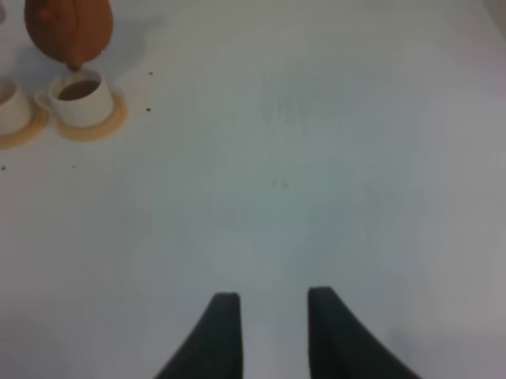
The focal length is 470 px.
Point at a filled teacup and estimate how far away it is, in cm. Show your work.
Pixel: (80, 96)
Edge pixels: (54, 112), (107, 86)
Size in pixels = √((107 - 54)² + (112 - 86)²) = 59 px
Physical size ≈ 5.5 cm
Depth = focal length · physical size / size in pixels = 470 · 5.5 / 59 = 43.8 cm
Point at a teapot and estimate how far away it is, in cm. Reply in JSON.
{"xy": [67, 27], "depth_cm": 41.2}
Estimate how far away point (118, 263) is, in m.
0.377
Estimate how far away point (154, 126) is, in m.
0.471
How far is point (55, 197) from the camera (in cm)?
42.4
